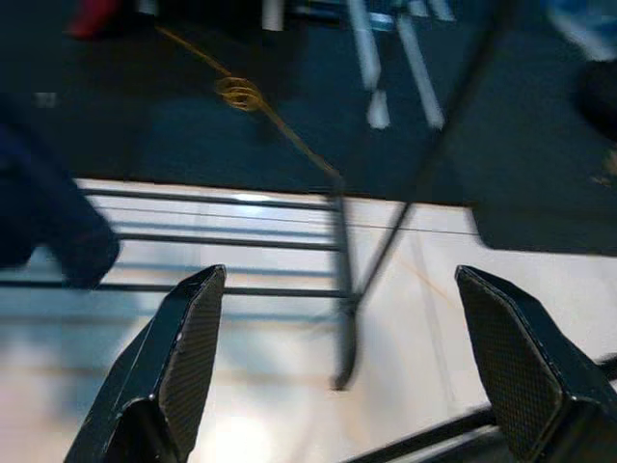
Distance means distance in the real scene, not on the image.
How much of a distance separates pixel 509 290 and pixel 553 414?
29 mm

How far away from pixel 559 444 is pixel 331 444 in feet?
2.439

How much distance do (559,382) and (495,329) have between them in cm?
2.3

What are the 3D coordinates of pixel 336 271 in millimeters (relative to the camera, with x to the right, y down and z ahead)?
(69, 103, 928)

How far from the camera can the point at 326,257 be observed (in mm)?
949

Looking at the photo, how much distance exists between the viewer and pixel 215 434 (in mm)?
710

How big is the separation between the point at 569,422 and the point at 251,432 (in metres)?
0.749

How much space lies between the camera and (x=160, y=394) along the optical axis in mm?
68

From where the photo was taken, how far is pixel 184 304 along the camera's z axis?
86 mm

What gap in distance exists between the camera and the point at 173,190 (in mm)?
992

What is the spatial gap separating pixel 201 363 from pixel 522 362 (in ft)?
0.223

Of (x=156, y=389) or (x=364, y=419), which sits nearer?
(x=156, y=389)

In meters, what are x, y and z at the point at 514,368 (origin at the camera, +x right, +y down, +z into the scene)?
(0.043, 0.030, 0.082)

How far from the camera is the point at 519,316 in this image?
8.4 centimetres

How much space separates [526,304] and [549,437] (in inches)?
1.04

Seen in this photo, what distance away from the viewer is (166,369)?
0.071 metres

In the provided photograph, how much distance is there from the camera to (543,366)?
0.073m

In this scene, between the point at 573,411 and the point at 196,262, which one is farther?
the point at 196,262

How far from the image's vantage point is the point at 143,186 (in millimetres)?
983

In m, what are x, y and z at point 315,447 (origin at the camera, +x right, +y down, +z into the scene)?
(0.015, 0.401, 0.718)
